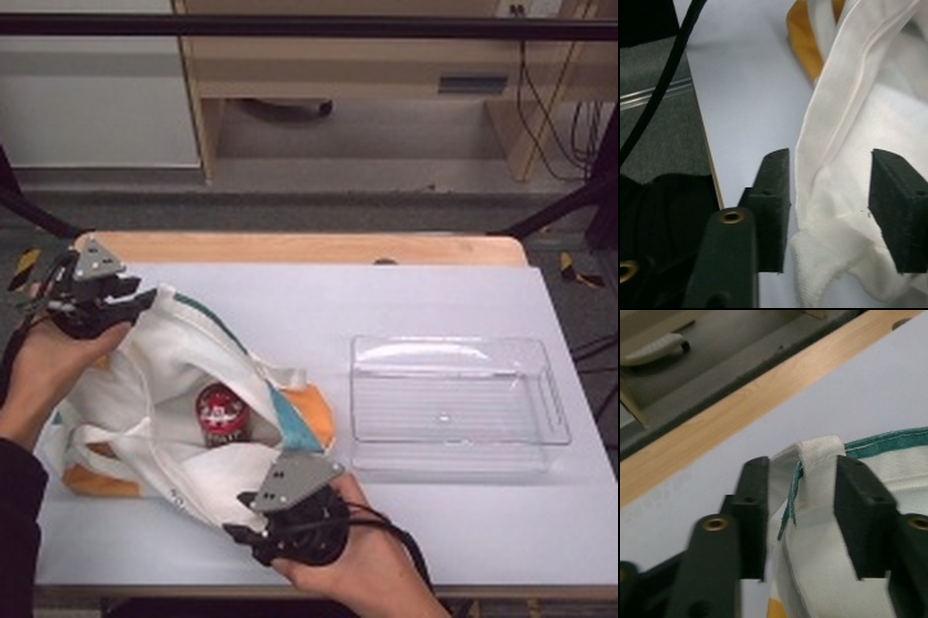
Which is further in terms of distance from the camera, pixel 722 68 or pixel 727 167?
pixel 722 68

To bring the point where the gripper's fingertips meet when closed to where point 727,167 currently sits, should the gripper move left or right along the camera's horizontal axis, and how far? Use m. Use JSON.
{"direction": "left", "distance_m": 0.055}

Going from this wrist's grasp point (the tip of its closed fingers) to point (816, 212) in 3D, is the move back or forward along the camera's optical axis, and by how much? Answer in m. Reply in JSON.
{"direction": "forward", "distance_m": 0.057}

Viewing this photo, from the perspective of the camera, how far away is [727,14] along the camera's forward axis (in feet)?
1.088

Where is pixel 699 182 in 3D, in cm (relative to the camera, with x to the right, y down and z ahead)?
(-8.7, 3.4, 33.9)

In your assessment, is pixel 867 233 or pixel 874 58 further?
pixel 874 58

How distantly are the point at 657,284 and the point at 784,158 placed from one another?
0.054 m

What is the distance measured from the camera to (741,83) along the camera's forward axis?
26.0 cm

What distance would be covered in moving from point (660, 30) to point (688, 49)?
1.041 meters

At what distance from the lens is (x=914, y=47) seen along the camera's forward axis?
25.0 centimetres

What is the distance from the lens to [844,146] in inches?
7.22

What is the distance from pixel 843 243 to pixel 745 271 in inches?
4.06

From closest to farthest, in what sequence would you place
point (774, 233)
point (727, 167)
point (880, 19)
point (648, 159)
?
point (774, 233) → point (880, 19) → point (727, 167) → point (648, 159)

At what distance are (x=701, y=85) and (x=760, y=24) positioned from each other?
10.8 centimetres

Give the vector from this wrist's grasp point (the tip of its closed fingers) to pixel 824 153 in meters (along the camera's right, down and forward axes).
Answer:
(0.012, -0.009, 0.072)

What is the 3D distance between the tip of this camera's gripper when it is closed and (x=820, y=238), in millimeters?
54

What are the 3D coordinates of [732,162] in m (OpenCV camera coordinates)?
(-0.030, 0.006, 0.209)

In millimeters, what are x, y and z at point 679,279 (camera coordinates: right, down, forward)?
(-21, 28, 65)

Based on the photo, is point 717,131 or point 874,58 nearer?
point 874,58

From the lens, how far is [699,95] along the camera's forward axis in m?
0.256

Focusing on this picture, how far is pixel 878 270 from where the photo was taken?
0.437 ft

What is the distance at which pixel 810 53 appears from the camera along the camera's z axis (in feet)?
0.862

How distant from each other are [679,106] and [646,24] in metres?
0.335

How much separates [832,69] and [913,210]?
0.124m

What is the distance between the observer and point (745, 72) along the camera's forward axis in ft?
0.881

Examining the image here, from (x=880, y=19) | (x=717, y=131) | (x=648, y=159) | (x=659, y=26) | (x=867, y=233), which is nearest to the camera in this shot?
(x=867, y=233)

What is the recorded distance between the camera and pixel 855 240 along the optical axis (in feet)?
0.479
